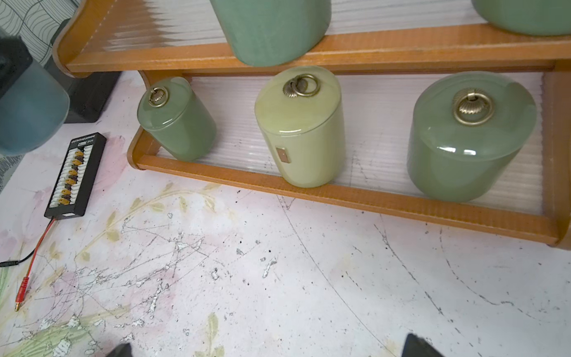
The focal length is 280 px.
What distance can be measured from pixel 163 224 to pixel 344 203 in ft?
0.797

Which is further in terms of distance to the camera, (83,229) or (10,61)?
(83,229)

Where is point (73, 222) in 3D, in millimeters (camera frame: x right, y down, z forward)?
(-340, 66, 418)

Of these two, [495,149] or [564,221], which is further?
[564,221]

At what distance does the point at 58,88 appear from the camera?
0.240m

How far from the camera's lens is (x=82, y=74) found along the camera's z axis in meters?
0.316

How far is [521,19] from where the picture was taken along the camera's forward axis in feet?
0.492

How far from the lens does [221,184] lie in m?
0.371

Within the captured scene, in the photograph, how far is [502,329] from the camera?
0.229 meters

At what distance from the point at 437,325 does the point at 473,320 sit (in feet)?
0.091

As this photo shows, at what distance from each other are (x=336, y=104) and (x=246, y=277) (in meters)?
0.193

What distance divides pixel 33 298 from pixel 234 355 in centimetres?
33.6

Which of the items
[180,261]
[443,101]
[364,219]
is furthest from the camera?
[180,261]

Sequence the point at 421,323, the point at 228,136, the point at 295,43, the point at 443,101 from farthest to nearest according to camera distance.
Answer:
1. the point at 228,136
2. the point at 421,323
3. the point at 443,101
4. the point at 295,43

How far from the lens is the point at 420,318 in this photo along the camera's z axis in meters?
0.246

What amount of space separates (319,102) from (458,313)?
204mm

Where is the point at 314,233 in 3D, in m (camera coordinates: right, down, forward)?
(0.031, 0.057, 0.306)

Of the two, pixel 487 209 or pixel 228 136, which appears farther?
pixel 228 136

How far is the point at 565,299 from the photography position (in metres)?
0.228

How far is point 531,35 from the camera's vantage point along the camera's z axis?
15.3cm

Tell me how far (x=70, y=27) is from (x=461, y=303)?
0.473m

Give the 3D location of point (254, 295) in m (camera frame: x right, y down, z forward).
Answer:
(-0.034, 0.118, 0.292)

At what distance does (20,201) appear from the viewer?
0.482 meters
